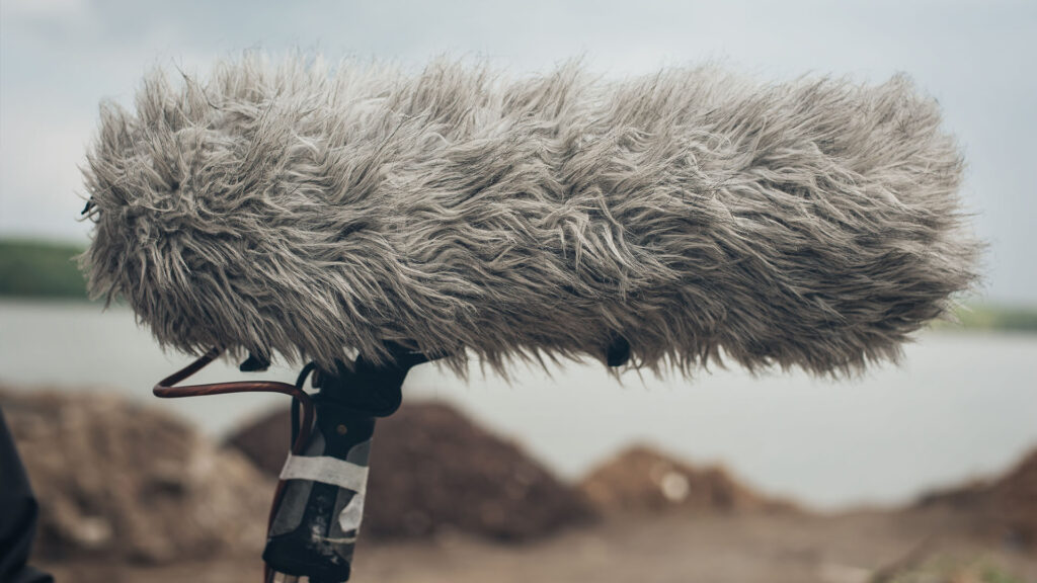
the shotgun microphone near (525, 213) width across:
13 cm
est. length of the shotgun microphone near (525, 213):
41 cm
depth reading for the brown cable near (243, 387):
45 cm
